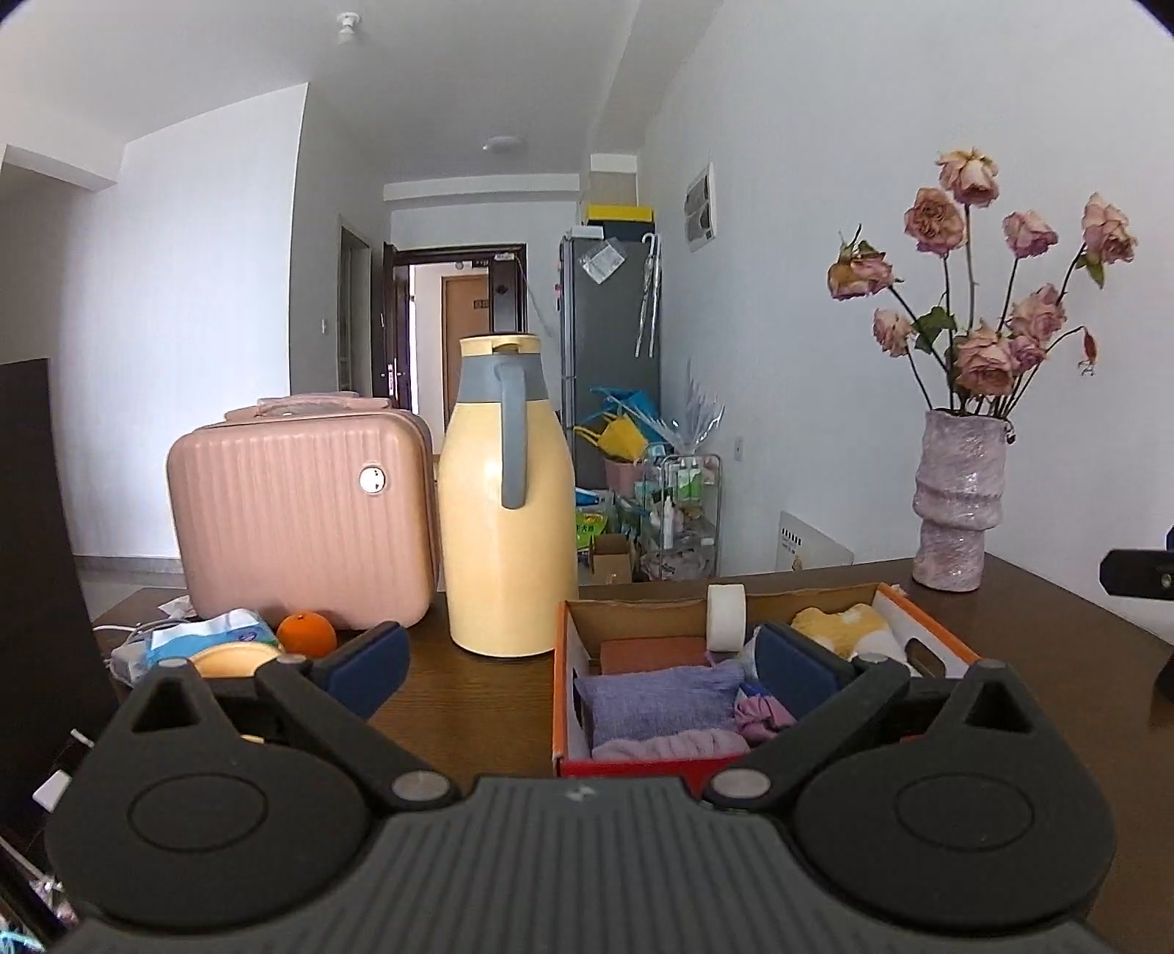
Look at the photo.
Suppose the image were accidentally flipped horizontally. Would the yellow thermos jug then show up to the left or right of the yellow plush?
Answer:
right
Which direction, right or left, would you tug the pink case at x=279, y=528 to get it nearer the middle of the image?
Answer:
right
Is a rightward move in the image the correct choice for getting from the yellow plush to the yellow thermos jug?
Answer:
no
